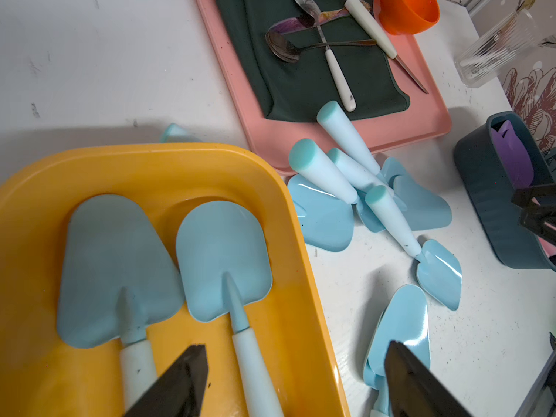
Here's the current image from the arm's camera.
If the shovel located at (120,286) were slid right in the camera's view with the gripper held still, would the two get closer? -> yes
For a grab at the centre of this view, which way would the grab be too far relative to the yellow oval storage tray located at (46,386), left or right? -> right
